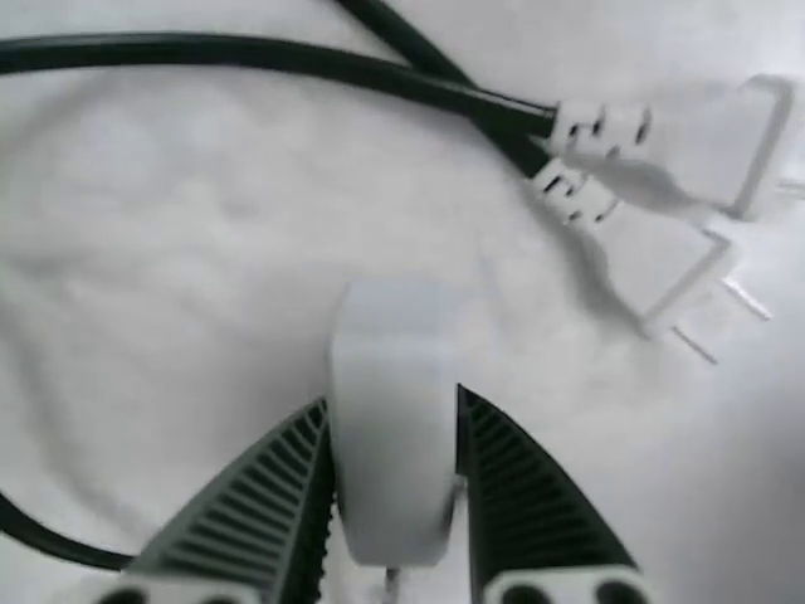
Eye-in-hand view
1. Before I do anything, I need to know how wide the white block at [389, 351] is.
2.2 cm or so.
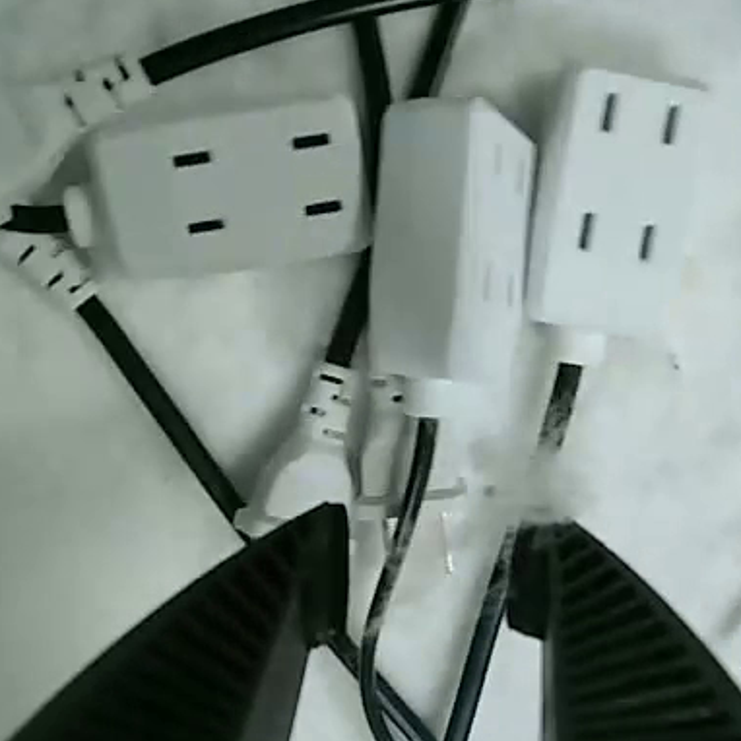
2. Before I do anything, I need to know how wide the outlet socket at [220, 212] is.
2.8 cm or so.
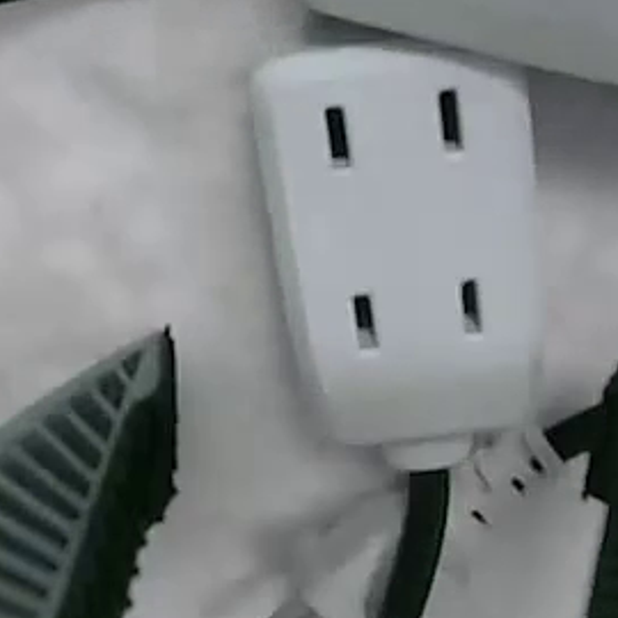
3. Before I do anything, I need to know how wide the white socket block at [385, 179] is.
2.7 cm or so.
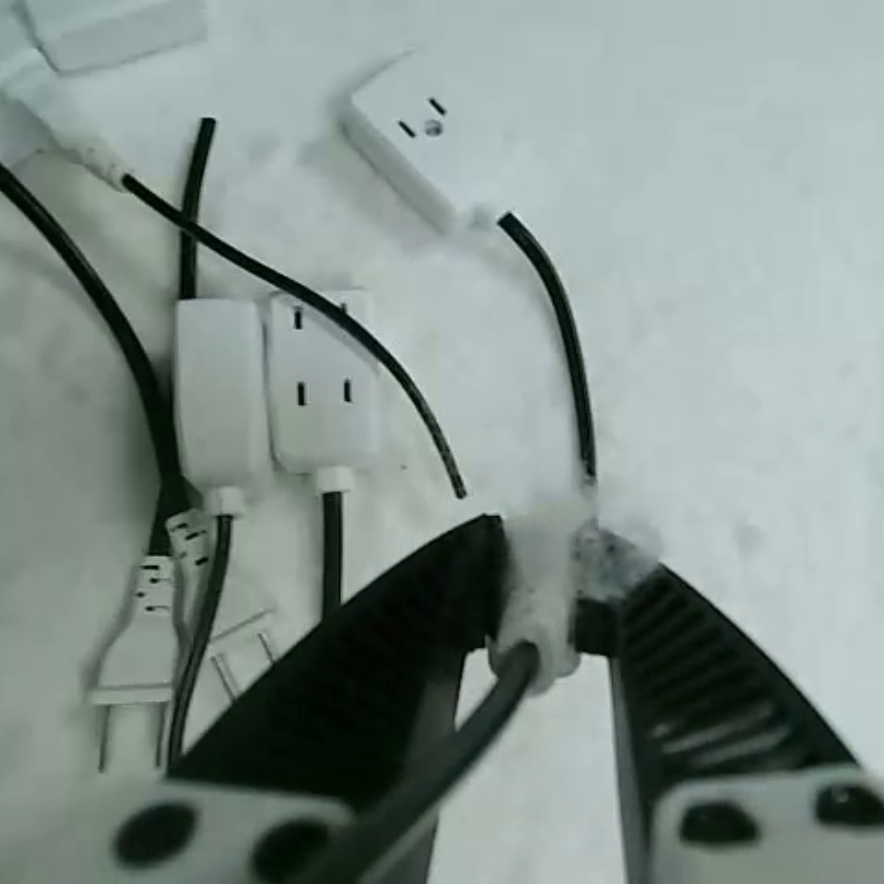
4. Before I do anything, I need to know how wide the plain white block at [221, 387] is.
2.2 cm or so.
